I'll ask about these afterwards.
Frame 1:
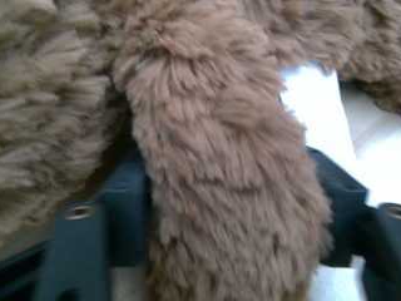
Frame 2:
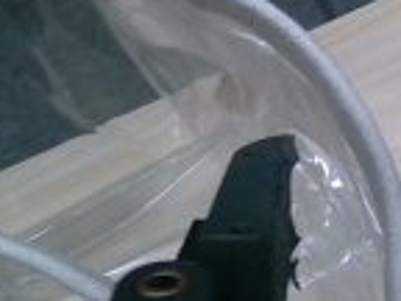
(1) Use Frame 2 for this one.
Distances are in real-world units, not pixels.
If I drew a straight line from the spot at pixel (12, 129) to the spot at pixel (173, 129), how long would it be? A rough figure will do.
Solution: The distance from the spot at pixel (12, 129) to the spot at pixel (173, 129) is 98 centimetres.
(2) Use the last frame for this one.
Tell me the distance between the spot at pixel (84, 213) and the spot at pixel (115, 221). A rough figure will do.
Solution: distance from the spot at pixel (84, 213) to the spot at pixel (115, 221) is roughly 2 centimetres
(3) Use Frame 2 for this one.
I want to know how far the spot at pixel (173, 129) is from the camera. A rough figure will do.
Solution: The depth of the spot at pixel (173, 129) is 35 centimetres.
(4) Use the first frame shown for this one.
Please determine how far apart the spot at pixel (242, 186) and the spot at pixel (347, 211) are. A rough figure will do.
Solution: The direct distance between the spot at pixel (242, 186) and the spot at pixel (347, 211) works out to 3 centimetres.
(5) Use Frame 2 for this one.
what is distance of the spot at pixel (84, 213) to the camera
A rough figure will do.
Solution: The distance from the camera to the spot at pixel (84, 213) is 34 centimetres.
